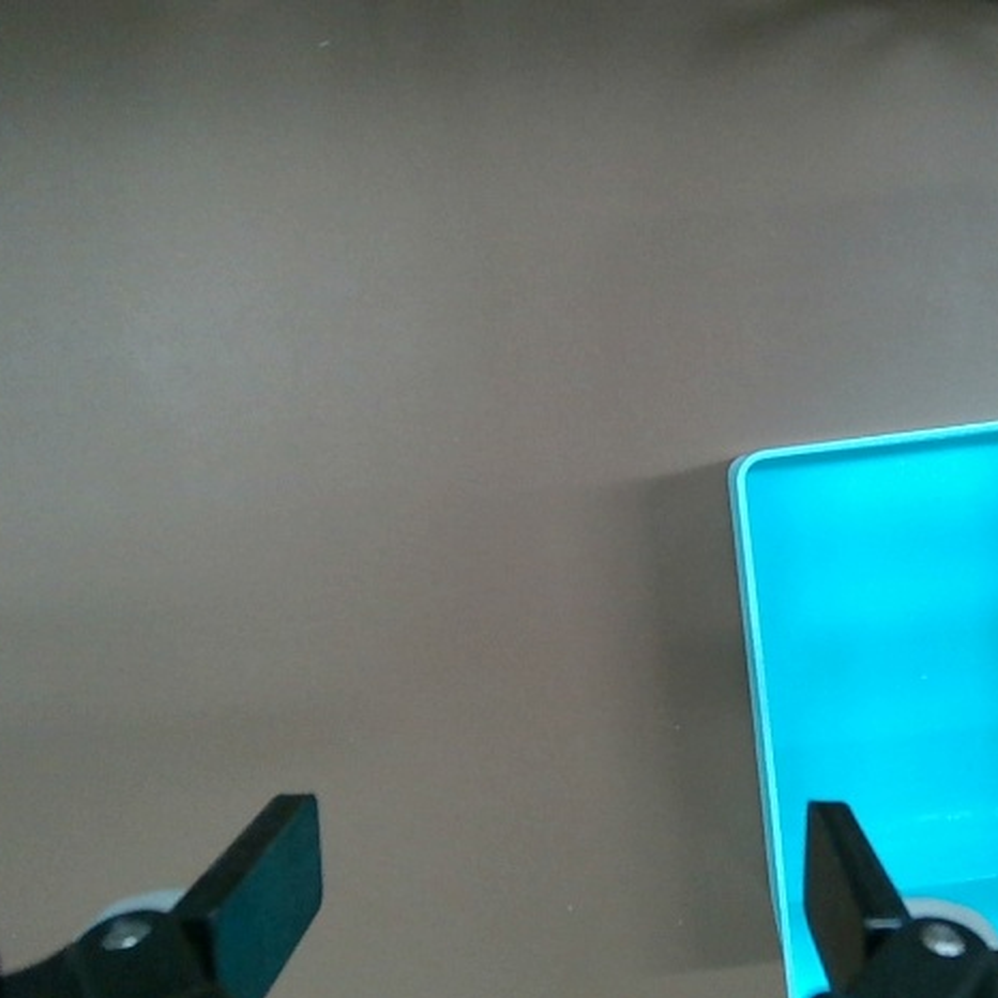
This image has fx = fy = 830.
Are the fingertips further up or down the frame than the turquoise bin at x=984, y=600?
Down

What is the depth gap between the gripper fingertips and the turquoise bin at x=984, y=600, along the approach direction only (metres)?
Roughly 0.357 metres

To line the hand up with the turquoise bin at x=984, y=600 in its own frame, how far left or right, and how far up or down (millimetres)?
243 millimetres right / 35 millimetres down

